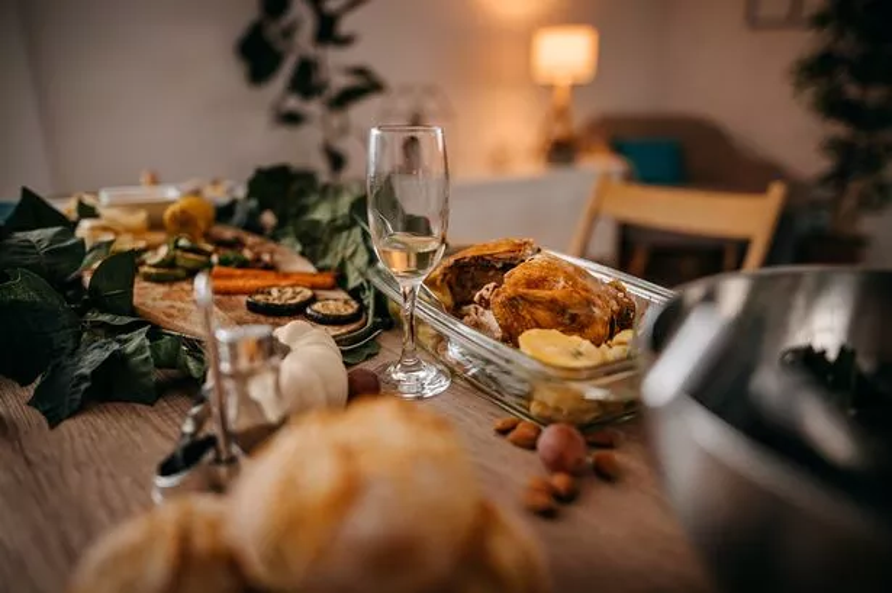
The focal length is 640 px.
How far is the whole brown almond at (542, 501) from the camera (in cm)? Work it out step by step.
Edges: (522, 498), (558, 508)
True size ≈ 2.7 cm
Size in the image = √((558 − 522)² + (508 − 498)²) = 37 px
Distance from the camera = focal length × true size ÷ size in the image = 640 × 2.7 ÷ 37 = 46.7 cm
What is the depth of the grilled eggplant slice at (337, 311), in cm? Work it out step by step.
Edges: (305, 312), (362, 310)
True size ≈ 7.1 cm
Size in the image = √((362 − 305)² + (312 − 310)²) = 57 px
Distance from the camera = focal length × true size ÷ size in the image = 640 × 7.1 ÷ 57 = 79.7 cm
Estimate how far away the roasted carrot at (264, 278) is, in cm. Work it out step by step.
Edges: (210, 279), (336, 286)
True size ≈ 18.5 cm
Size in the image = √((336 − 210)² + (286 − 279)²) = 126 px
Distance from the camera = focal length × true size ÷ size in the image = 640 × 18.5 ÷ 126 = 94.0 cm
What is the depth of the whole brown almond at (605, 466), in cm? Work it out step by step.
Edges: (607, 451), (607, 481)
True size ≈ 2.4 cm
Size in the image = 481 − 451 = 30 px
Distance from the camera = focal length × true size ÷ size in the image = 640 × 2.4 ÷ 30 = 51.2 cm
